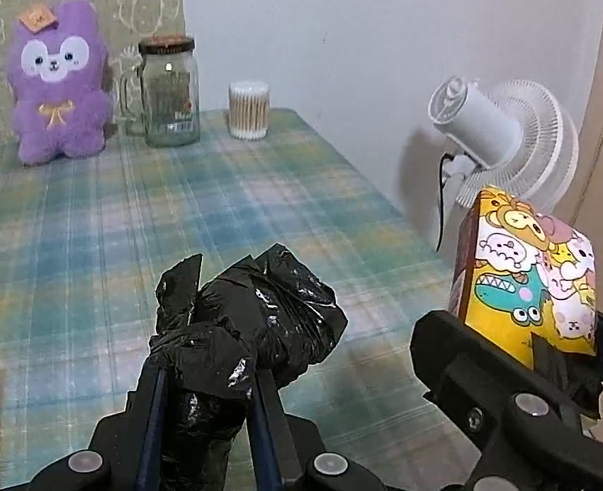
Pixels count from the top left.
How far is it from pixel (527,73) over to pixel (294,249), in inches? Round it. 33 in or so.
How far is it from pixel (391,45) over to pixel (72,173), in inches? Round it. 23 in or so.
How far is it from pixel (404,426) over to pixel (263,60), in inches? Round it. 23 in or so.
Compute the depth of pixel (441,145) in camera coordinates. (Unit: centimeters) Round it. About 90 cm from the camera.
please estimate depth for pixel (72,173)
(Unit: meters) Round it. It's 0.47 m away.
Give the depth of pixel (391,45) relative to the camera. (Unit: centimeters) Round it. Close to 72 cm.
